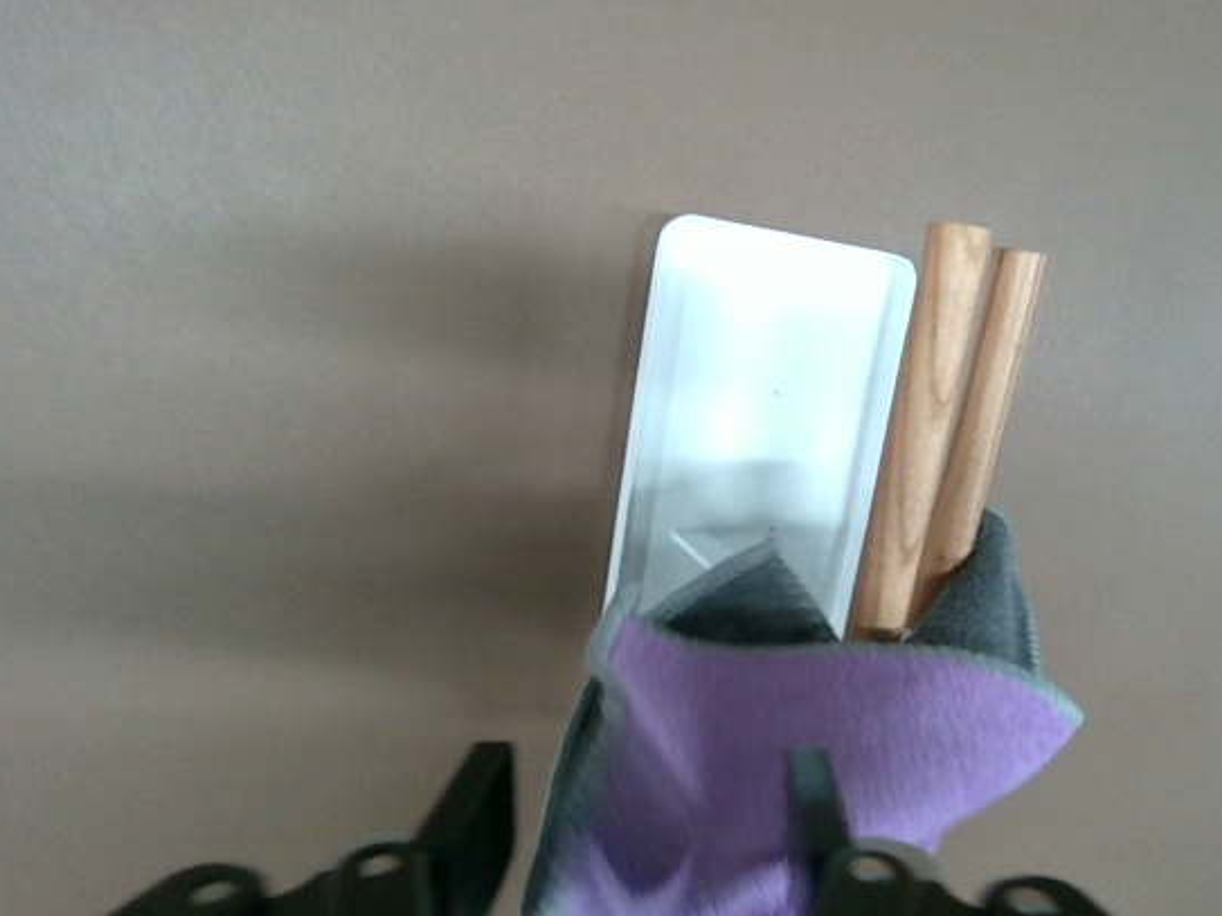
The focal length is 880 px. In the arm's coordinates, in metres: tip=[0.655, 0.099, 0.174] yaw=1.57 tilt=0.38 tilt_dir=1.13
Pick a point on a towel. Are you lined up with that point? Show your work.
Towel: pixel (665, 842)
Where the gripper would land: (638, 800)
Gap right in the picture ~ 0.003 m
Gap up in the picture ~ -0.006 m
Picture right, in the arm's axes = (cos(yaw), sin(yaw)) = (cos(1.57), sin(1.57)) = (0.001, 1.000)
Picture up, in the arm's axes = (-sin(yaw), cos(yaw)) = (-1.000, 0.001)
Move = gap right * picture right + gap up * picture up = 0.003 * (0.001, 1.000) + (-0.006) * (-1.000, 0.001) = (0.006, 0.003) m
Target = tip + move = (0.655, 0.099) + (0.006, 0.003) = (0.661, 0.102) m
Distance to move = sqrt(0.006**2 + 0.003**2) = 0.007 m
Lined up (within 0.02 m)? 0.007 < 0.02, so yes
